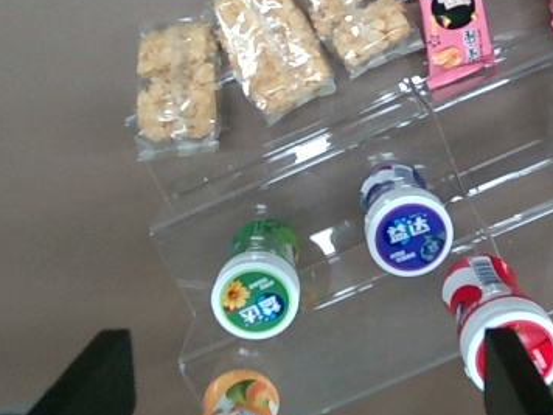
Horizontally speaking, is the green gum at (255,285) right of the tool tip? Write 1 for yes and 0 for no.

0

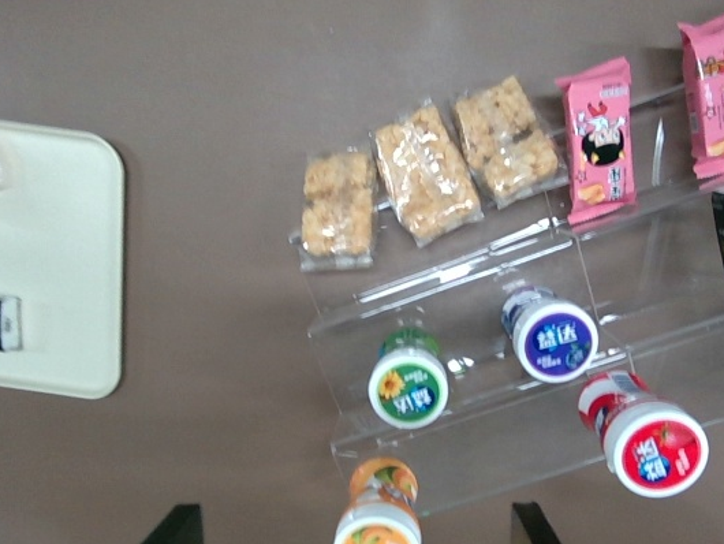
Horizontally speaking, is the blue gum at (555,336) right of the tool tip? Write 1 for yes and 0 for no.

1

